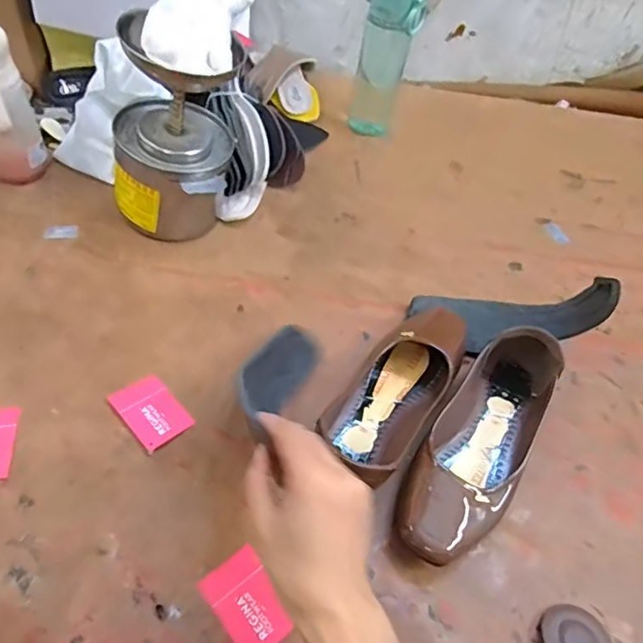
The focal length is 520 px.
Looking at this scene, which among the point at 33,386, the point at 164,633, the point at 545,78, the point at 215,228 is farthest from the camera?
the point at 545,78

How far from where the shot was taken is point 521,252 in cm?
72.8

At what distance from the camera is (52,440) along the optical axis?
0.463 meters

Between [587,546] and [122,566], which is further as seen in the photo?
[587,546]

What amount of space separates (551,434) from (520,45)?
72.1 centimetres

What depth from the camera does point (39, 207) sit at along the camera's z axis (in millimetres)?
642

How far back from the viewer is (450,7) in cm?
89.7

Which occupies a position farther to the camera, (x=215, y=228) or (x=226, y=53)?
(x=215, y=228)

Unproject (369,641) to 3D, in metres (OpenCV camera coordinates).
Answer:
(0.027, 0.181, 0.285)

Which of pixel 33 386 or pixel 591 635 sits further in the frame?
pixel 33 386

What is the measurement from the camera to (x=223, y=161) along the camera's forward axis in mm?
621

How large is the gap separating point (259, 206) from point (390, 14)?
1.023 feet

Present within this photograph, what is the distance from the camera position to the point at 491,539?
460 millimetres

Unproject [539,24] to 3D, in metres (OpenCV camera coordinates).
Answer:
(0.361, -0.492, 0.912)

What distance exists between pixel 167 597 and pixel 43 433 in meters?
0.193

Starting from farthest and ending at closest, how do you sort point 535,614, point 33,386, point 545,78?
1. point 545,78
2. point 33,386
3. point 535,614

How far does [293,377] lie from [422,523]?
0.181 metres

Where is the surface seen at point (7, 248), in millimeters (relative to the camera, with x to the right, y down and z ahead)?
(-373, -86, 599)

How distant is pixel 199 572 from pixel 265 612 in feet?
0.204

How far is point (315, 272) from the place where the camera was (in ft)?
2.146

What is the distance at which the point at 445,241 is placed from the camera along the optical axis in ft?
2.371

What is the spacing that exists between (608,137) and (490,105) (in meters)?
0.202

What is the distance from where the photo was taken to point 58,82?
0.760 metres
